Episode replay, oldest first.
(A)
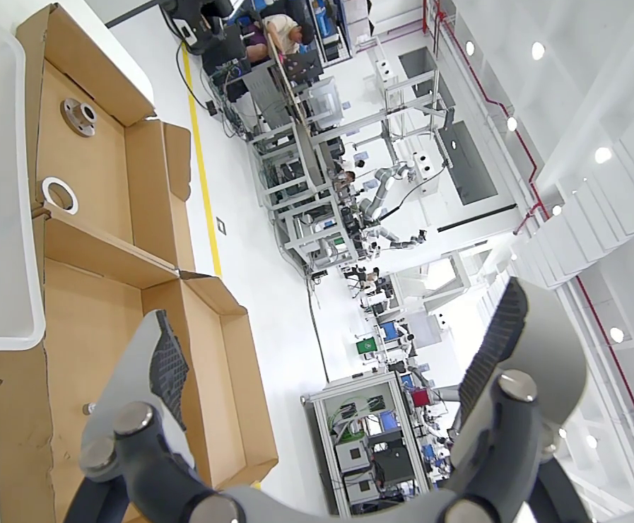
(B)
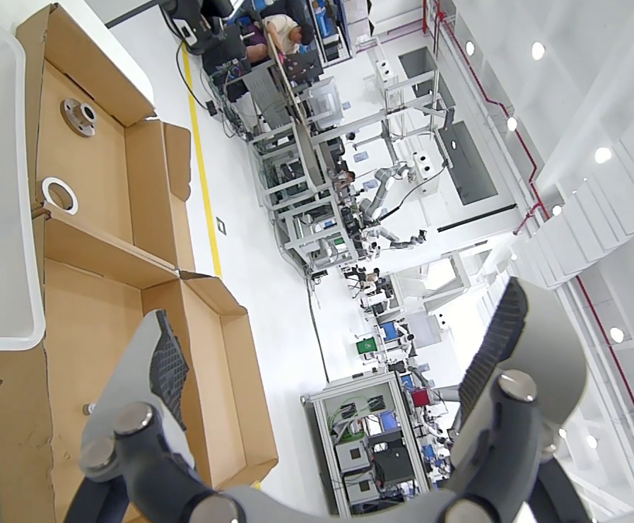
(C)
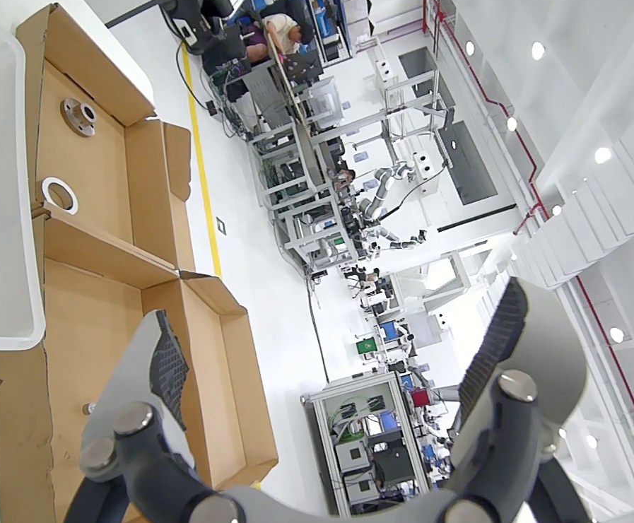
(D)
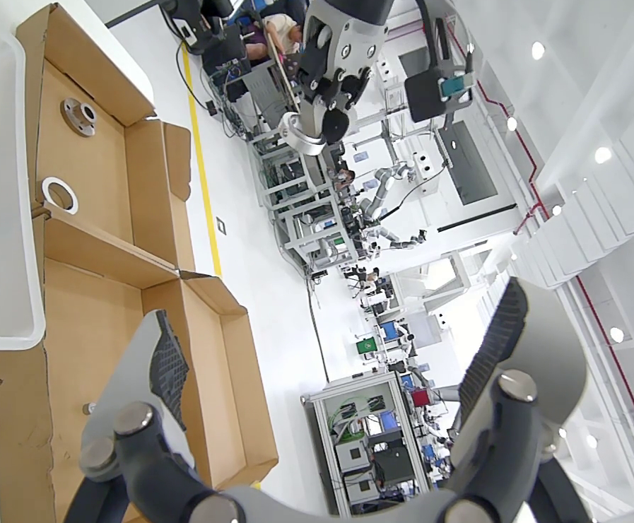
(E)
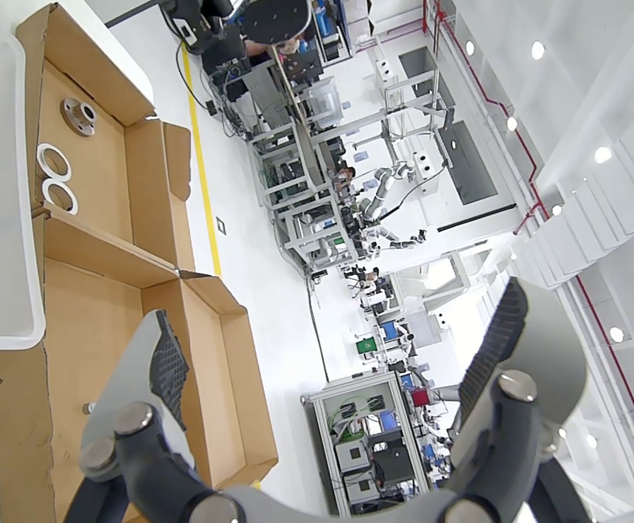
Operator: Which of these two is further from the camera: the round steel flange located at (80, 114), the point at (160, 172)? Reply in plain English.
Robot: Between the round steel flange located at (80, 114) and the point at (160, 172), the one lying at greater depth is the point at (160, 172).
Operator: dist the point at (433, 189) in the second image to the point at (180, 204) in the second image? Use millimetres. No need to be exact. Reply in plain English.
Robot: The point at (433, 189) in the second image and the point at (180, 204) in the second image are 5381 mm apart.
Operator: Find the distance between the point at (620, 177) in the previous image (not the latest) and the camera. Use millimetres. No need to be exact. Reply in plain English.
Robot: The distance from the camera to the point at (620, 177) in the previous image (not the latest) is 2817 mm.
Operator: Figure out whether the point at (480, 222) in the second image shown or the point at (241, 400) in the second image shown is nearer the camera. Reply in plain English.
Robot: Depth-wise, of the point at (241, 400) in the second image shown and the point at (480, 222) in the second image shown, the nearer is the point at (241, 400) in the second image shown.
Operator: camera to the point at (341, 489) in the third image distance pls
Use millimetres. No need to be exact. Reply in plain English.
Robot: The depth of the point at (341, 489) in the third image is 2666 mm.
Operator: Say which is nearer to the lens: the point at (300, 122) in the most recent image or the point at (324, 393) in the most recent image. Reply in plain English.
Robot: Between the point at (300, 122) in the most recent image and the point at (324, 393) in the most recent image, the one closer to the camera is the point at (324, 393) in the most recent image.
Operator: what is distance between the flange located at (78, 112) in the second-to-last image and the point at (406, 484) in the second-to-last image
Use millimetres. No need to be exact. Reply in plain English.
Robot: The distance from the flange located at (78, 112) in the second-to-last image to the point at (406, 484) in the second-to-last image is 3738 mm.
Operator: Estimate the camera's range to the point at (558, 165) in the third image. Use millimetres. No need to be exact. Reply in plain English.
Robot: From where the picture was taken, the point at (558, 165) in the third image is about 4040 mm away.
